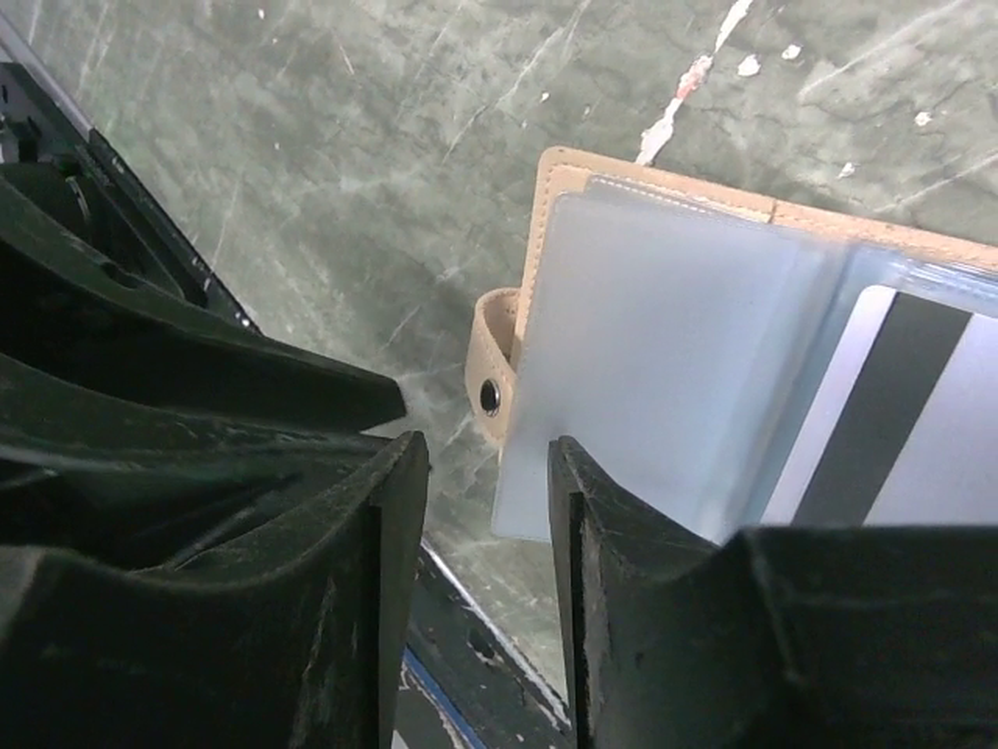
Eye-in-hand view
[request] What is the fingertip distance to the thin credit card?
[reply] 8.5 centimetres.
